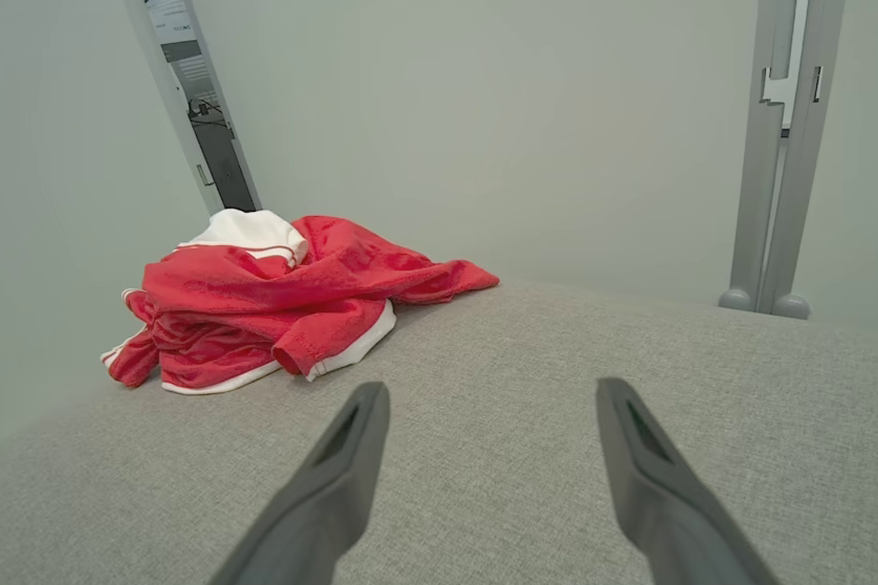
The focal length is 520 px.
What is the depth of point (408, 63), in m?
0.78
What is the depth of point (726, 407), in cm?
28.3
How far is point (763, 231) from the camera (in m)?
0.62
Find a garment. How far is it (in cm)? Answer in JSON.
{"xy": [270, 295], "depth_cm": 37.2}
